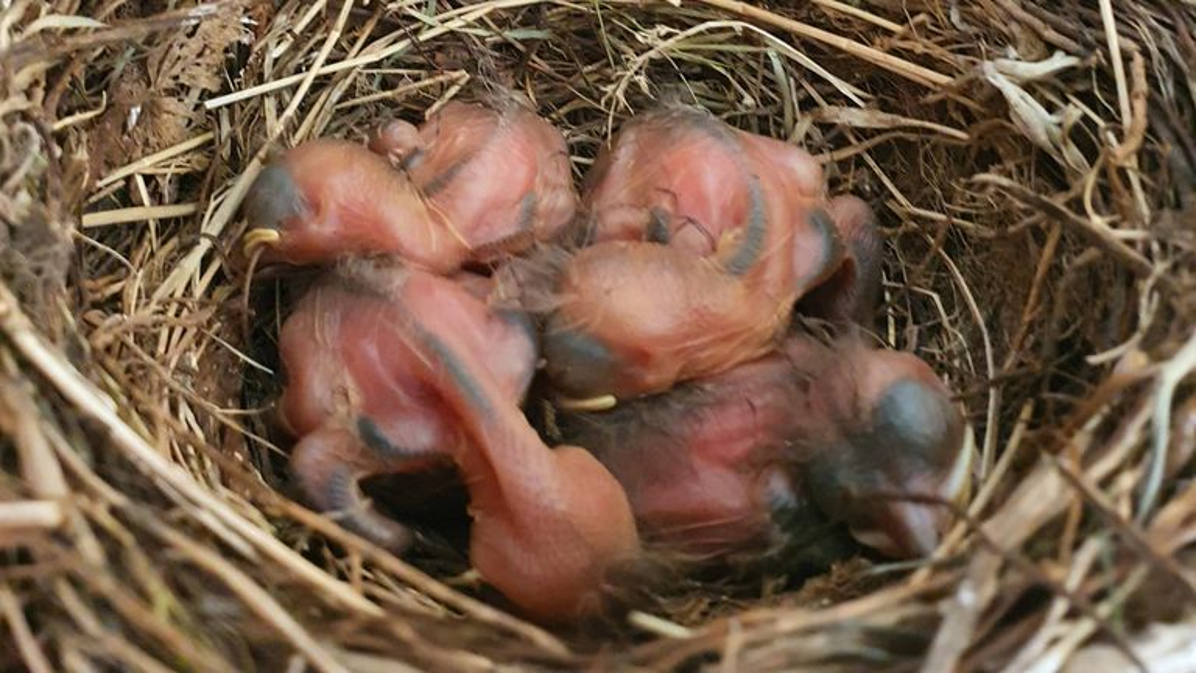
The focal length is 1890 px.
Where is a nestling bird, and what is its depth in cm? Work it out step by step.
Position in the image: (788, 451)
Opposite edges: (570, 441), (963, 444)
Apparent size = √((963 - 570)² + (444 - 441)²) = 393 px
Real size ≈ 4.5 cm
Depth = focal length · real size / apparent size = 1890 · 4.5 / 393 = 21.6 cm
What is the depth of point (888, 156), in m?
0.257
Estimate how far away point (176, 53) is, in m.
0.236
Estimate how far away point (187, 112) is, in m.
0.240
